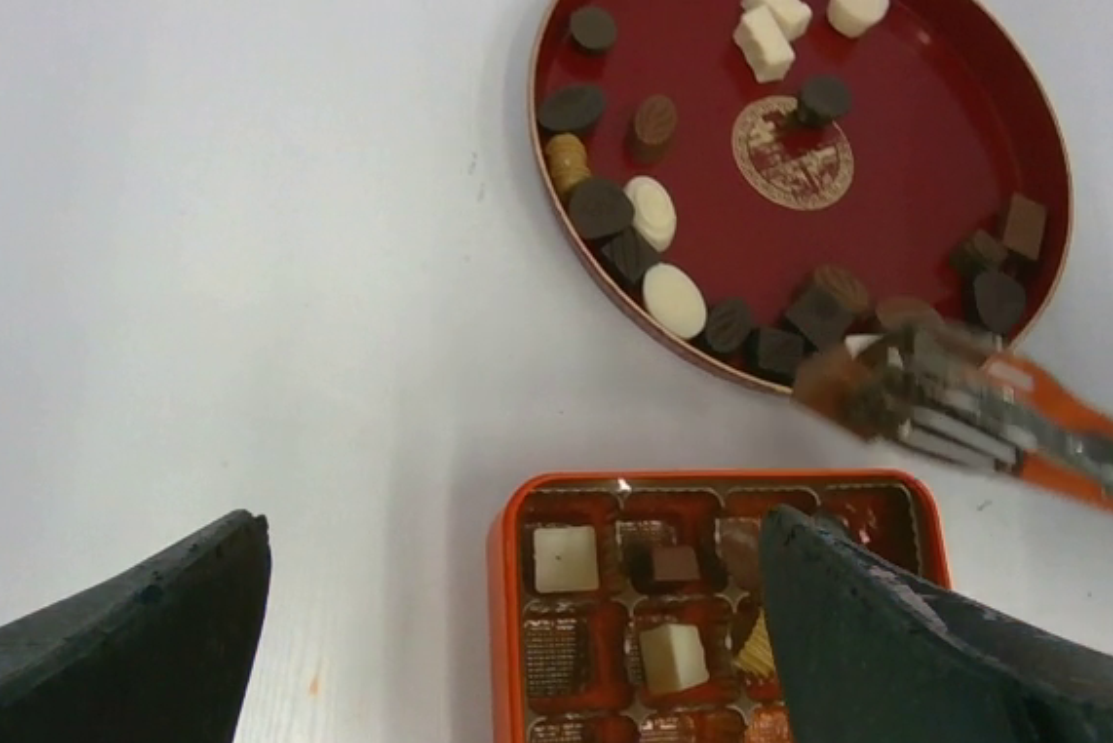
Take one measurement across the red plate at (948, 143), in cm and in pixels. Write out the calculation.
True size ≈ 26.0 cm
Edges: (602, 120), (1065, 152)
Size in the image = √((1065 - 602)² + (152 - 120)²) = 464 px
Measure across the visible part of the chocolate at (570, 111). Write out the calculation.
True size ≈ 3.3 cm
Edges: (538, 111), (603, 111)
Size in the image = 603 - 538 = 65 px
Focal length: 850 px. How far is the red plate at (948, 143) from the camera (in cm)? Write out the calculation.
Distance = focal length · true size / size in the image = 850 · 26.0 / 464 = 47.6 cm
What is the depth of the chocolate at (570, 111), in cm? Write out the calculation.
Distance = focal length · true size / size in the image = 850 · 3.3 / 65 = 43.2 cm
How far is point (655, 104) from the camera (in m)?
0.437
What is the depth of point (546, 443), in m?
0.391
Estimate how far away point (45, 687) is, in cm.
7.8
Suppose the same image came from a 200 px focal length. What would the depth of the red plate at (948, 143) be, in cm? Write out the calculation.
Distance = focal length · true size / size in the image = 200 · 26.0 / 464 = 11.2 cm
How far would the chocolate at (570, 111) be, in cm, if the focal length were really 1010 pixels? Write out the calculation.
Distance = focal length · true size / size in the image = 1010 · 3.3 / 65 = 51.3 cm
